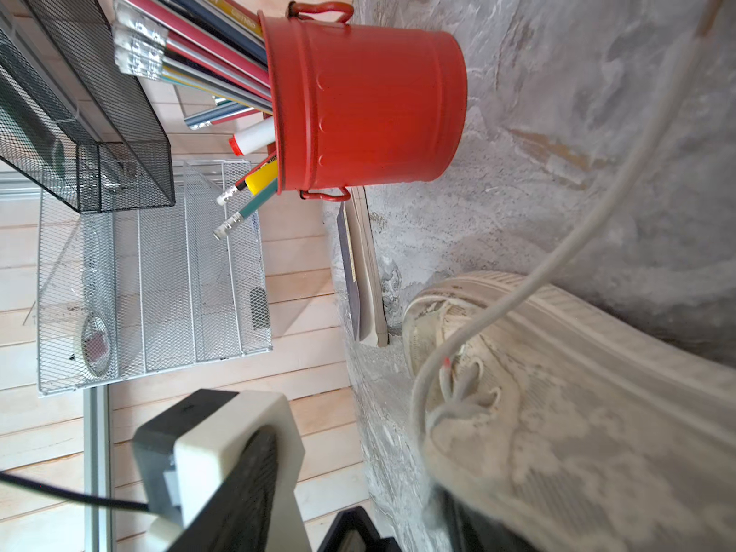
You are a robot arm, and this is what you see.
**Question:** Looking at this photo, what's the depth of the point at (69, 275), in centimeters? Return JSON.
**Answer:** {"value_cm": 45.0}

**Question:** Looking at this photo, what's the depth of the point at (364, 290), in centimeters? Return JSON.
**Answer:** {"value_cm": 38.5}

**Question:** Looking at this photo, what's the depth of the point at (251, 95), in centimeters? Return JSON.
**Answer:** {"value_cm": 17.5}

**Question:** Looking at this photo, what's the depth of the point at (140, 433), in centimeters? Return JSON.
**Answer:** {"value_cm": 9.8}

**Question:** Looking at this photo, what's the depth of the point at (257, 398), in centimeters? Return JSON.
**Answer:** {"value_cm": 10.6}

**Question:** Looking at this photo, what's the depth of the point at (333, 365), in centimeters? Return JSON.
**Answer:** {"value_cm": 65.1}

